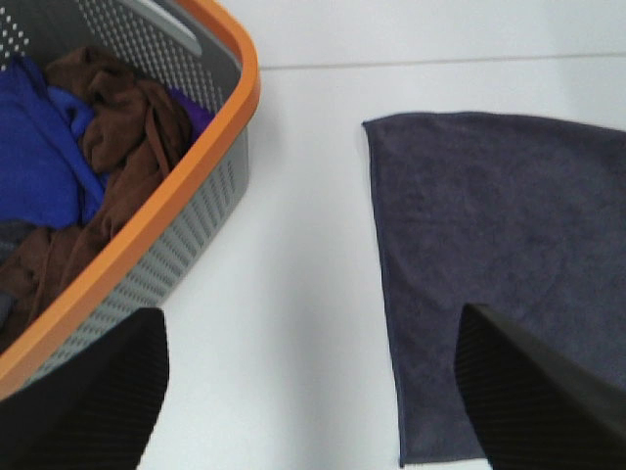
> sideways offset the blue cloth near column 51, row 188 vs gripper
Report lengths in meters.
0.202 left
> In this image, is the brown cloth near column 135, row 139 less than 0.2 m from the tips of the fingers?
No.
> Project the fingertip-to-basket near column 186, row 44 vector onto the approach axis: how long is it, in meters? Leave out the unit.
0.289
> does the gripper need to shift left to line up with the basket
Yes.
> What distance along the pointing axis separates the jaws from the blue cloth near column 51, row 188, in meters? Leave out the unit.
0.268
